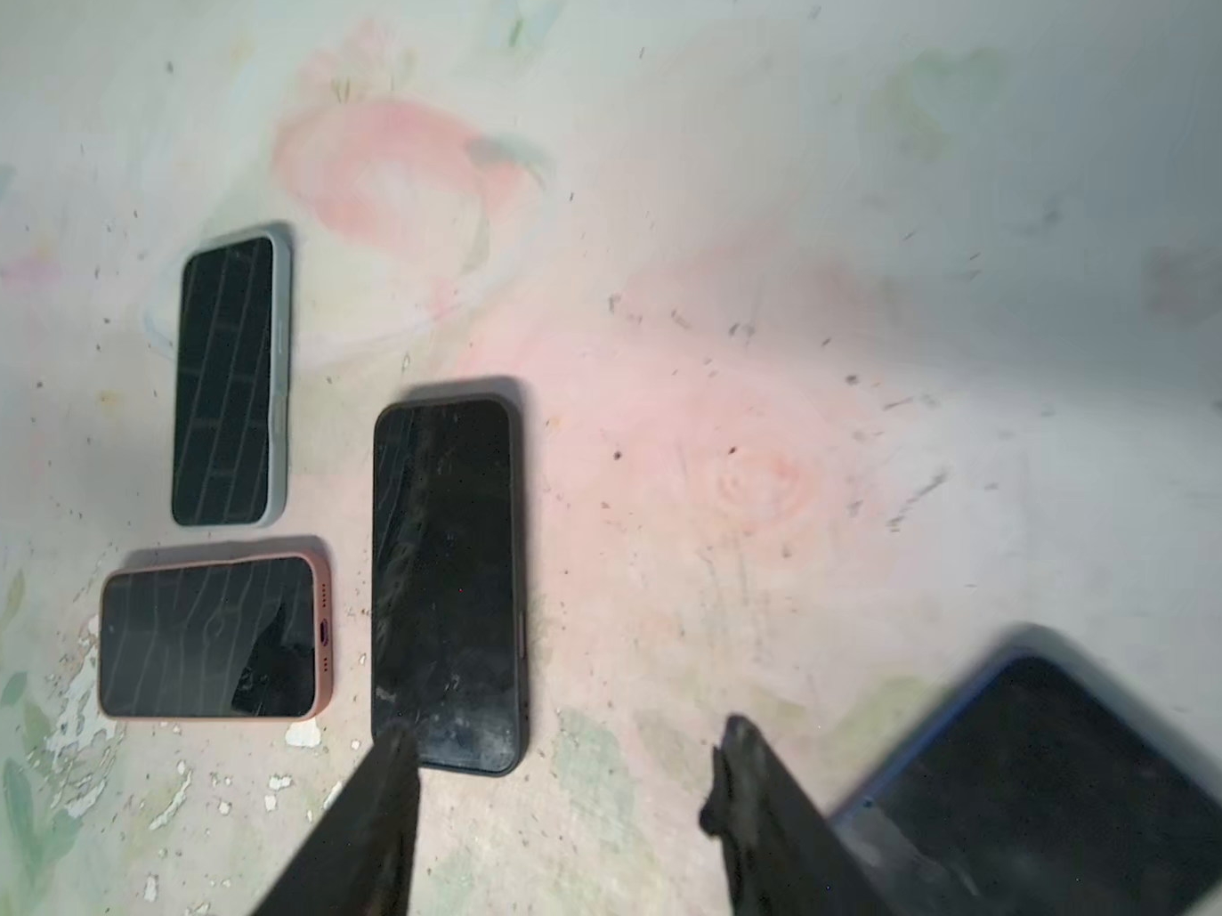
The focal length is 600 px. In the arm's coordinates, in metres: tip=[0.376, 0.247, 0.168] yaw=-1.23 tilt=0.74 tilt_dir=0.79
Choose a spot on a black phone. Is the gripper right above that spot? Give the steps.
Black phone: at (443, 579)
Spot straight below the gripper: (697, 614)
Gap right in the picture ≈ -0.110 m
Gap up in the picture ≈ 0.010 m
Picture right, in the arm's axes = (cos(yaw), sin(yaw)) = (cos(-1.23), sin(-1.23)) = (0.334, -0.942)
Picture up, in the arm's axes = (-sin(yaw), cos(yaw)) = (0.942, 0.334)
Move = gap right × picture right + gap up × picture up = -0.110 × (0.334, -0.942) + 0.010 × (0.942, 0.334) = (-0.027, 0.107) m
Target = tip + move = (0.376, 0.247) + (-0.027, 0.107) = (0.349, 0.354) m
Length of the move = √((-0.027)² + 0.107²) = 0.110 m
Lined up (within 0.02 m)? 0.110 ≥ 0.02, so no
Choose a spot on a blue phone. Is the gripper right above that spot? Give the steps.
Blue phone: at (1057, 781)
Spot straight below the gripper: (697, 614)
Gap right in the picture ≈ 0.111 m
Gap up in the picture ≈ -0.041 m
Picture right, in the arm's axes = (cos(yaw), sin(yaw)) = (cos(-1.23), sin(-1.23)) = (0.334, -0.942)
Picture up, in the arm's axes = (-sin(yaw), cos(yaw)) = (0.942, 0.334)
Move = gap right × picture right + gap up × picture up = 0.111 × (0.334, -0.942) + (-0.041) × (0.942, 0.334) = (-0.002, -0.118) m
Target = tip + move = (0.376, 0.247) + (-0.002, -0.118) = (0.374, 0.129) m
Length of the move = √((-0.002)² + (-0.118)²) = 0.118 m
Lined up (within 0.02 m)? 0.118 ≥ 0.02, so no
